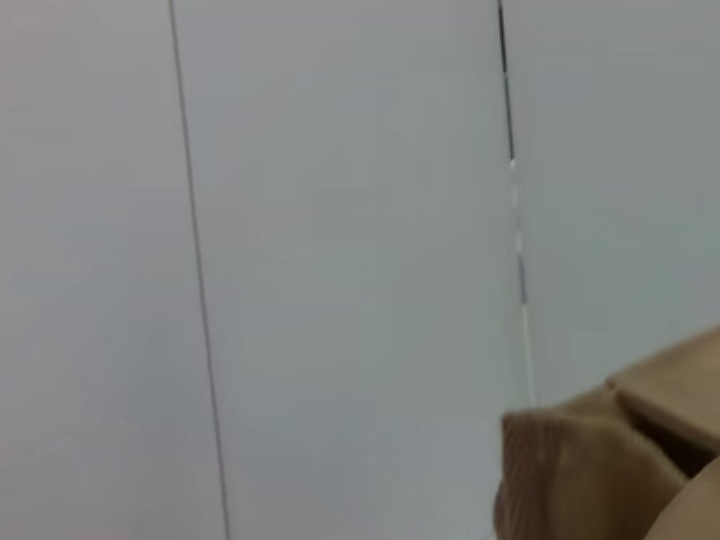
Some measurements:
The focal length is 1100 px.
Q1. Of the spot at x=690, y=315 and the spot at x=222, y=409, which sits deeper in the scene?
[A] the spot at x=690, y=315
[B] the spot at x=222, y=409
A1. A

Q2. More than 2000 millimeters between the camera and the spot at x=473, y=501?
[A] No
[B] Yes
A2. A

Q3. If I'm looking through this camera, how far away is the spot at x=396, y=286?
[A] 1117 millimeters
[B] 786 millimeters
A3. B

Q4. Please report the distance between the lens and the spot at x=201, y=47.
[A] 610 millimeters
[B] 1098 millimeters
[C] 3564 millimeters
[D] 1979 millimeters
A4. A

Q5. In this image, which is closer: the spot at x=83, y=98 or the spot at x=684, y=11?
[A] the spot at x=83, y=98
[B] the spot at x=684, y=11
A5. A

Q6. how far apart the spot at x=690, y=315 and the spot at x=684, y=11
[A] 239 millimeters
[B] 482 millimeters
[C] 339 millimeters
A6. A

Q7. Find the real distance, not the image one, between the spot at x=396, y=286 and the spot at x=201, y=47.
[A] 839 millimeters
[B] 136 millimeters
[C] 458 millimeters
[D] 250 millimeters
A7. D

